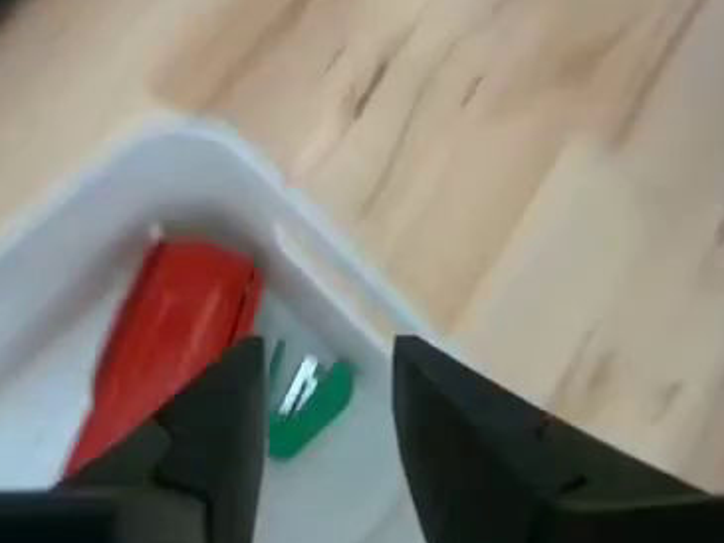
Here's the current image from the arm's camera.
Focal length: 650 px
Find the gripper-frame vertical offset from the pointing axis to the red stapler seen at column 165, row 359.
It's 3.5cm down in the gripper's frame.

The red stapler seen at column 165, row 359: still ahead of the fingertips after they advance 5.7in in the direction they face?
No

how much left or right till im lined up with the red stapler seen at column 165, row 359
From here, 4.1cm left.

